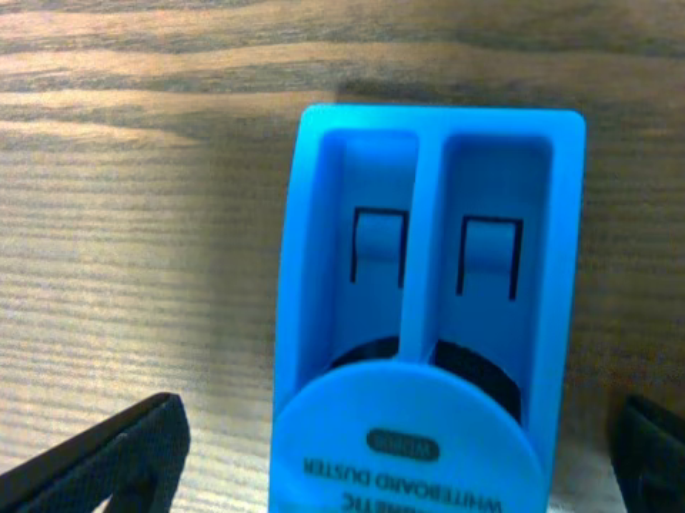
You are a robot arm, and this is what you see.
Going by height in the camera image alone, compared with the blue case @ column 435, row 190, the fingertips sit lower.
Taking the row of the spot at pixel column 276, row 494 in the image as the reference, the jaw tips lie above it.
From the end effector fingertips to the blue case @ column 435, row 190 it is 1.9 inches.
